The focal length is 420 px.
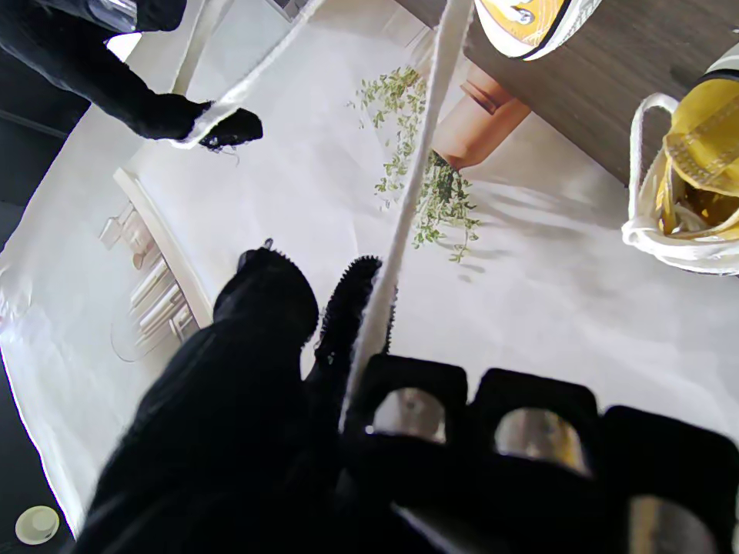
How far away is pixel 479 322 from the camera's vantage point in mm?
482

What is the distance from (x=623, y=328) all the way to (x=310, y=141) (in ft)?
1.58

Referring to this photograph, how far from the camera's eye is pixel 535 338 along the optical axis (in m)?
0.45

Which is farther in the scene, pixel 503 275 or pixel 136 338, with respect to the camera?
pixel 136 338

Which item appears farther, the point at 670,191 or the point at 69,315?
the point at 69,315

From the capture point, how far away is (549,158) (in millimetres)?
464

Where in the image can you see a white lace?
(408,193)

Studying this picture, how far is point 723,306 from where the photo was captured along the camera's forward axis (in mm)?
361

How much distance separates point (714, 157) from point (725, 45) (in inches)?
3.18

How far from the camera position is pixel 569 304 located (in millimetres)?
432

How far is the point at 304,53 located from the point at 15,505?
306.9 centimetres

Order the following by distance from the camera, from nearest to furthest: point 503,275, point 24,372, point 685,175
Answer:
point 685,175 < point 503,275 < point 24,372

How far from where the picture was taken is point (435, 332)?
0.51 meters

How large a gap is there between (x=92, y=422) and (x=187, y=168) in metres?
0.51

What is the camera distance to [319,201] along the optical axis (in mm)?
620

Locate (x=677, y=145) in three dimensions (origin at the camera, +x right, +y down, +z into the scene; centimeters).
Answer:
(11.9, -5.1, 15.8)

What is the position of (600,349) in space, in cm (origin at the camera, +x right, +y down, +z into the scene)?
(23.5, 7.4, 41.0)

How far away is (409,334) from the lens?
52.7 cm
